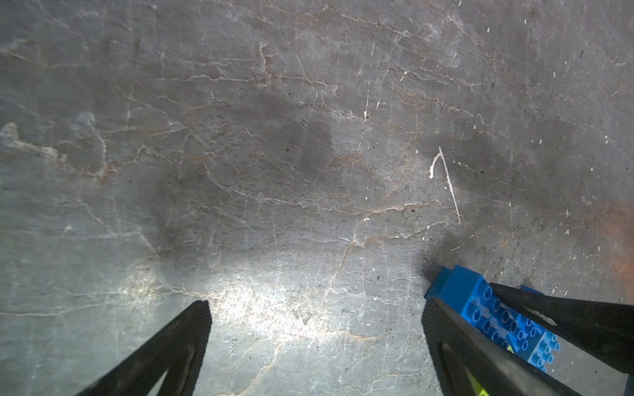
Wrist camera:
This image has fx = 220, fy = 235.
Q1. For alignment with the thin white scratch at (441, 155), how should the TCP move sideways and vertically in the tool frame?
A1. right by 10.3 cm, up by 2.9 cm

